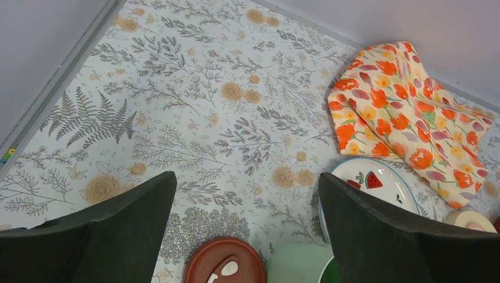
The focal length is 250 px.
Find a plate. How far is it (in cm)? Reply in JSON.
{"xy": [377, 180], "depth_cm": 47.9}
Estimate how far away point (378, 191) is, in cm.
47.1
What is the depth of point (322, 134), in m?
0.490
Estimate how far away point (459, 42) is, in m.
0.559
